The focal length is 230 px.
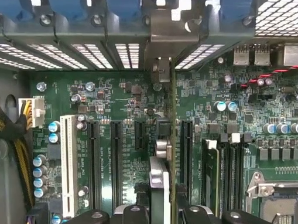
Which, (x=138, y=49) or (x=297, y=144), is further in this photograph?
(x=297, y=144)

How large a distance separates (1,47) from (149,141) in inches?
5.14

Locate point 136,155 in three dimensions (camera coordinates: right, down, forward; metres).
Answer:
(-0.011, 0.039, 0.204)

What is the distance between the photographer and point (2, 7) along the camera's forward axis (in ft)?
0.264

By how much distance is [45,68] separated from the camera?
0.183 meters

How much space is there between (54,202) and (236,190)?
0.531 ft

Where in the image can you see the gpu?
[160,190]

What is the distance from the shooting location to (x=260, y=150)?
20.4cm

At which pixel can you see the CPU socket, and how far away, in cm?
[284, 202], 21.0 cm

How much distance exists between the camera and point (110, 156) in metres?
0.203

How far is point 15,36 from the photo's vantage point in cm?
9.3

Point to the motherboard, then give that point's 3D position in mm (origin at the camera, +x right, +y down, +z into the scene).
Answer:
(107,101), at (-36, -9, 201)

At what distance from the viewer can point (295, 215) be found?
8.33 inches

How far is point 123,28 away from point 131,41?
0.039 feet

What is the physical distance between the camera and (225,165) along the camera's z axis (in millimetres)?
203

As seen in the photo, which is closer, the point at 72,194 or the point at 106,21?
the point at 106,21

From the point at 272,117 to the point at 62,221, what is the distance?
209 millimetres

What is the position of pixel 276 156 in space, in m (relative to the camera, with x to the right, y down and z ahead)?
(0.113, 0.040, 0.204)

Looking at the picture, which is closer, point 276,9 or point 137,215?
point 137,215

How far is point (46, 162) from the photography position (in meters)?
0.199
